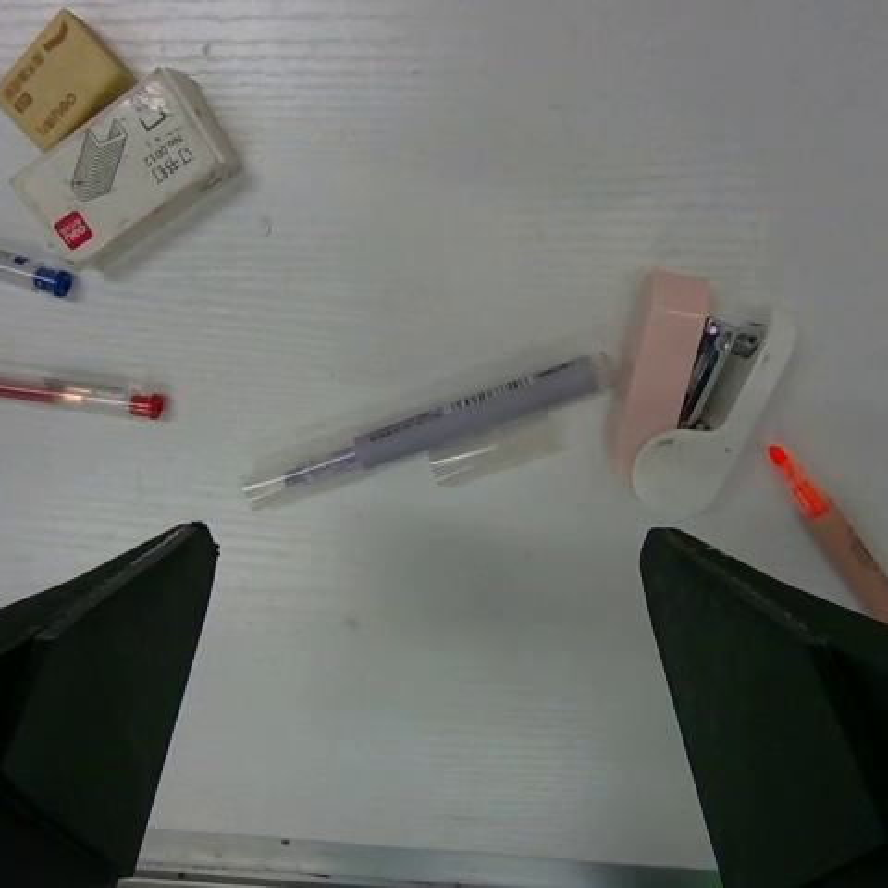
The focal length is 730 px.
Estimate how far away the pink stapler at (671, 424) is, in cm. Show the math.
Physical size ≈ 5.4 cm
Edges: (640, 498), (717, 318)
Size in pixels = sqrt((717 - 640)^2 + (498 - 318)^2) = 196 px
Distance from the camera = focal length * physical size / size in pixels = 730 * 5.4 / 196 = 20.1 cm
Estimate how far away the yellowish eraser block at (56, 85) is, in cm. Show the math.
Physical size ≈ 3.2 cm
Edges: (17, 123), (102, 43)
Size in pixels = sqrt((102 - 17)^2 + (123 - 43)^2) = 117 px
Distance from the camera = focal length * physical size / size in pixels = 730 * 3.2 / 117 = 20.0 cm
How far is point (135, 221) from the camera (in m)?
0.202
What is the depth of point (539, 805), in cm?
26.1
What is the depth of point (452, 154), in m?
0.208
